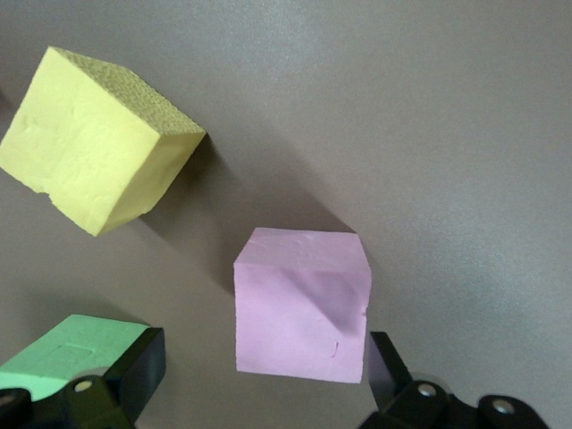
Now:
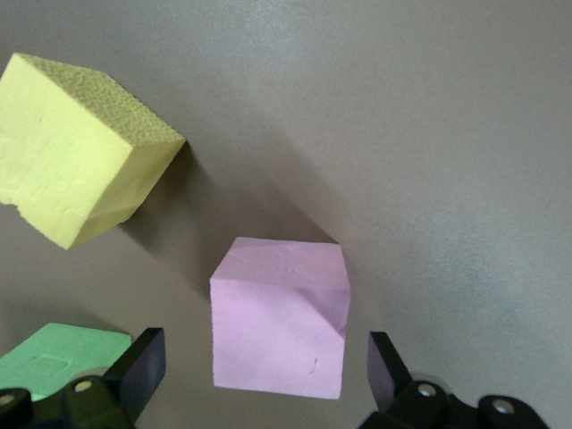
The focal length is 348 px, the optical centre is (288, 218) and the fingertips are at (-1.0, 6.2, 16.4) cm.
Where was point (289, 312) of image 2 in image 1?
[310, 296]
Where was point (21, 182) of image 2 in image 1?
[53, 171]
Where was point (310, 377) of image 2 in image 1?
[332, 361]
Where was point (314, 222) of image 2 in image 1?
[331, 211]
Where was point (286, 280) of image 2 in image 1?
[308, 264]
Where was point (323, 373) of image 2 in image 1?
[345, 356]
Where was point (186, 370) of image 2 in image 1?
[206, 358]
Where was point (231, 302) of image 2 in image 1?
[254, 286]
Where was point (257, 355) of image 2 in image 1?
[280, 339]
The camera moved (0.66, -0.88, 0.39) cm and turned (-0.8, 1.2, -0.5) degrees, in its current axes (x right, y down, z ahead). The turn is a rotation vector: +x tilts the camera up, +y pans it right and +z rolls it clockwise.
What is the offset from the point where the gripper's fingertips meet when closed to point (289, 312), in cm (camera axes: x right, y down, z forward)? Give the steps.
Same point in image 1: (310, 296)
Lens distortion: small
Corrected for the turn = (310, 296) rotated by (0.8, -1.2, 0.5) degrees = (302, 291)
Parallax in y = 291 − 312 = -21 px
Pixels from centre = 291 − 218 = 73 px
Depth = (focal length × move down − pixels from centre × move ahead) ÷ parallax = (348 × (-0.88) − 73 × 0.39) ÷ (-21) = (-306.24 − 28.47) ÷ (-21) = -334.71 ÷ (-21) = 15.9 cm
Right of the camera = (x − centre x) × depth ÷ focal length = (289 − 288) × 15.9 ÷ 348 = 0.0 cm
Down from the camera = (y − centre y) × depth ÷ focal length = (312 − 218) × 15.9 ÷ 348 = 4.3 cm
From the fingertips = (right, down, depth) − fingertips = (0.0, 4.3, 15.9) − (-1.0, 6.2, 16.4) = (1.0, -1.9, -0.5) cm
Would the fingertips close on that exact spot? no
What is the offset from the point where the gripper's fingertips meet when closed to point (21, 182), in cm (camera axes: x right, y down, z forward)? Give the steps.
Same point in image 1: (53, 171)
Lens distortion: small
Corrected for the turn = (53, 171) rotated by (0.8, -1.2, 0.5) degrees = (42, 163)
Parallax in x = 42 − 21 = 21 px
Pixels from centre = 42 − 288 = -246 px
Depth = (focal length × move right − pixels from centre × move ahead) ÷ parallax = (348 × 0.66 − (-246) × 0.39) ÷ 21 = (229.68 − (-95.94)) ÷ 21 = 325.62 ÷ 21 = 15.5 cm
Right of the camera ≈ -12.1 cm
Down from the camera ≈ -1.6 cm
From the fingertips = (right, down, depth) − fingertips = (-12.1, -1.6, 15.5) − (-1.0, 6.2, 16.4) = (-11.1, -7.8, -0.9) cm
Would the fingertips close on that exact spot? no
